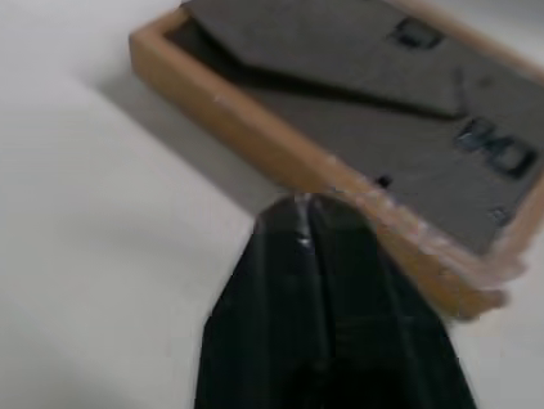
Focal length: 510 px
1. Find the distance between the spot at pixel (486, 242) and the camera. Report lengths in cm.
Depth: 17 cm.
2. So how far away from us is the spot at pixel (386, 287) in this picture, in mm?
Around 67 mm.
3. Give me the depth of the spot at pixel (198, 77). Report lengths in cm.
About 19 cm from the camera.
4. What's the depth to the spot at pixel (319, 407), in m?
I'd estimate 0.06 m.
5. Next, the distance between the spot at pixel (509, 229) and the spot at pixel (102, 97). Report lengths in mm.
Close to 166 mm.
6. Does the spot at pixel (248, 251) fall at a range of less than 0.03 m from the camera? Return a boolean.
False
